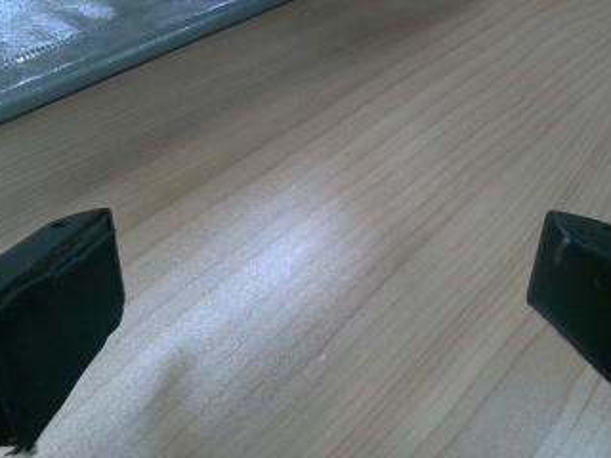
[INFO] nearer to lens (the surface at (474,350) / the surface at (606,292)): surface at (606,292)
